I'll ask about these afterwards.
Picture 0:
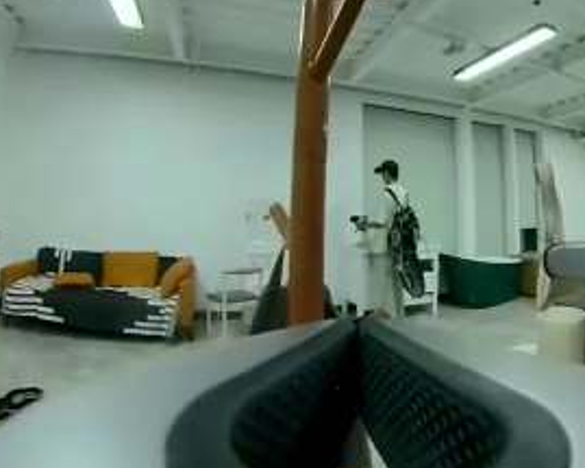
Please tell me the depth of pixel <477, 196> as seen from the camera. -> Pixel <477, 196> sits about 5.08 m away.
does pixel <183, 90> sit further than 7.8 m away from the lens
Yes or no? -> no
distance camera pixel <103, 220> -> 4.15 m from the camera.
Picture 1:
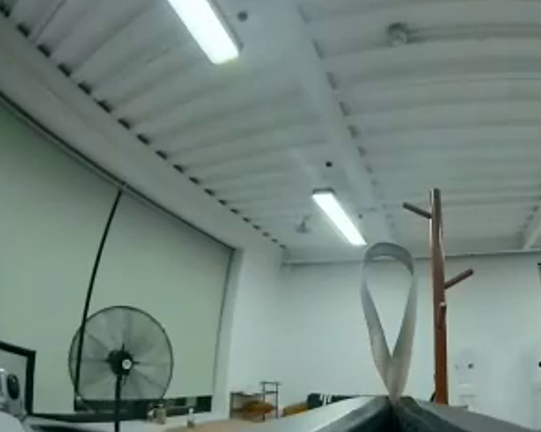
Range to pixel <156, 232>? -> 4.18 m, roughly.
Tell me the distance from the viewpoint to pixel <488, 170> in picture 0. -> Depth: 5.11 m.
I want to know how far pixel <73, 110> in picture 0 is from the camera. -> Roughly 3.96 m.
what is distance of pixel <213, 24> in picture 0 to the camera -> Looks like 3.42 m.
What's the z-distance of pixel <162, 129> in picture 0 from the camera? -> Depth: 4.19 m.
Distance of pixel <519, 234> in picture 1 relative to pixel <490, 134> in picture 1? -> Roughly 2.66 m.
